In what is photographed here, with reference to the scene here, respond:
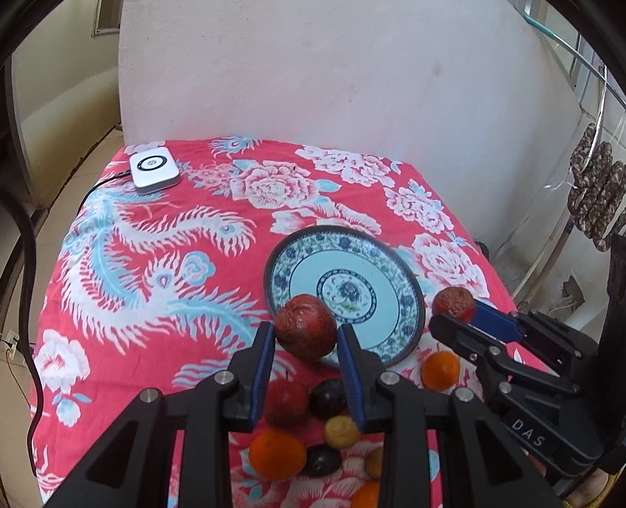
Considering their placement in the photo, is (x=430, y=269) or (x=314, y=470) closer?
(x=314, y=470)

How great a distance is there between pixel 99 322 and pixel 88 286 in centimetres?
4.2

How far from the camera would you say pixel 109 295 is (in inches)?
6.16

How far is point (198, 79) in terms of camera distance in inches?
10.74

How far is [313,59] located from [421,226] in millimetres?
299

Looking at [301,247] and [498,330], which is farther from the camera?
[301,247]

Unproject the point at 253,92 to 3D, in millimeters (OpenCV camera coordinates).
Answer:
(-86, -247, 317)

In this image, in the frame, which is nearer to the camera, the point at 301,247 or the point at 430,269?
the point at 301,247

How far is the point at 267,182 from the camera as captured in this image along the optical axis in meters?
0.312

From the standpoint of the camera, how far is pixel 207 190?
273 millimetres

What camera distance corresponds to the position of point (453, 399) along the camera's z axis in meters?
0.061

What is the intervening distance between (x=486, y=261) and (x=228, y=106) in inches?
18.44

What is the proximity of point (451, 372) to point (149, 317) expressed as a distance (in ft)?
0.790

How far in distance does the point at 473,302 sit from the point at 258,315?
156mm

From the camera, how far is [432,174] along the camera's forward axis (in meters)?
0.528

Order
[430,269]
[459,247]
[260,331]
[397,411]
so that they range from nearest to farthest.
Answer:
[397,411]
[260,331]
[430,269]
[459,247]

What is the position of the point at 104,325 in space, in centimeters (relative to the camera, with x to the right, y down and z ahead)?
(-16.3, 5.4, 14.1)

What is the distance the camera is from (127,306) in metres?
0.157

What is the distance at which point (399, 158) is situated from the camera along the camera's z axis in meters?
0.477

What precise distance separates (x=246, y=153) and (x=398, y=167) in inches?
11.65

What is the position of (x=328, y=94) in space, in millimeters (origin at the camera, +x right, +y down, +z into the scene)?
(27, -258, 348)

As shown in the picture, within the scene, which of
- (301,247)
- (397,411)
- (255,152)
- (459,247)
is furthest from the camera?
(255,152)

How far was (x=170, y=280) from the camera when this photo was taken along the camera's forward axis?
18.5cm
